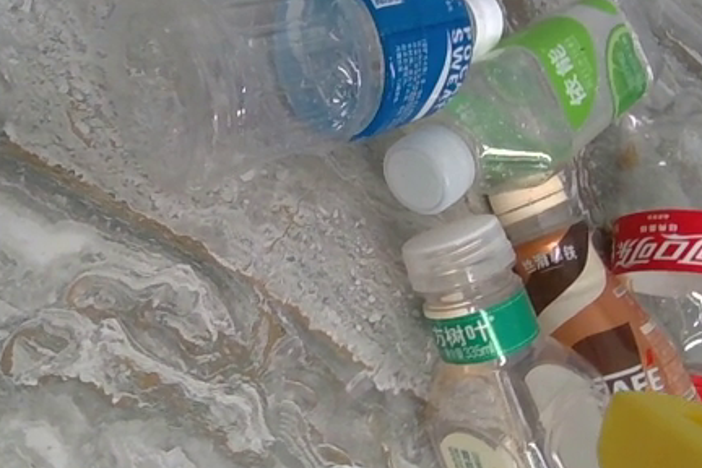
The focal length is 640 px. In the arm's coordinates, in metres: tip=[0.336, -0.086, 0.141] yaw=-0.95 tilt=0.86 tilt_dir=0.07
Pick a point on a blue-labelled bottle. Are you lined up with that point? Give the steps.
Blue-labelled bottle: at (379, 49)
Going straight down, the gripper lands at: (72, 387)
Offset right in the image ≈ 0.074 m
Offset up in the image ≈ 0.105 m
Image right, in the arm's axes = (cos(yaw), sin(yaw)) = (cos(-0.95), sin(-0.95)) = (0.582, -0.813)
Image up, in the arm's axes = (-sin(yaw), cos(yaw)) = (0.813, 0.582)
Move = offset right × image right + offset up × image up = 0.074 × (0.582, -0.813) + 0.105 × (0.813, 0.582) = (0.128, 0.001) m
New position = tip + move = (0.336, -0.086) + (0.128, 0.001) = (0.464, -0.085) m
Distance to move = √(0.128² + 0.001²) = 0.128 m
Lined up (within 0.02 m)? 0.128 ≥ 0.02, so no
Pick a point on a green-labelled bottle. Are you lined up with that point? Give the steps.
Green-labelled bottle: at (550, 86)
Going straight down, the gripper lands at: (72, 387)
Offset right in the image ≈ 0.165 m
Offset up in the image ≈ 0.113 m
Image right, in the arm's axes = (cos(yaw), sin(yaw)) = (cos(-0.95), sin(-0.95)) = (0.582, -0.813)
Image up, in the arm's axes = (-sin(yaw), cos(yaw)) = (0.813, 0.582)
Move = offset right × image right + offset up × image up = 0.165 × (0.582, -0.813) + 0.113 × (0.813, 0.582) = (0.188, -0.068) m
New position = tip + move = (0.336, -0.086) + (0.188, -0.068) = (0.524, -0.154) m
Distance to move = √(0.188² + (-0.068)²) = 0.200 m
Lined up (within 0.02 m)? 0.200 ≥ 0.02, so no
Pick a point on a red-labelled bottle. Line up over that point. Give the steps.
Red-labelled bottle: at (680, 252)
Going straight down, the gripper lands at: (72, 387)
Offset right in the image ≈ 0.269 m
Offset up in the image ≈ 0.056 m
Image right, in the arm's axes = (cos(yaw), sin(yaw)) = (cos(-0.95), sin(-0.95)) = (0.582, -0.813)
Image up, in the arm's axes = (-sin(yaw), cos(yaw)) = (0.813, 0.582)
Move = offset right × image right + offset up × image up = 0.269 × (0.582, -0.813) + 0.056 × (0.813, 0.582) = (0.202, -0.186) m
New position = tip + move = (0.336, -0.086) + (0.202, -0.186) = (0.538, -0.272) m
Distance to move = √(0.202² + (-0.186)²) = 0.275 m
Lined up to begin with (within 0.02 m)? 0.275 ≥ 0.02, so no
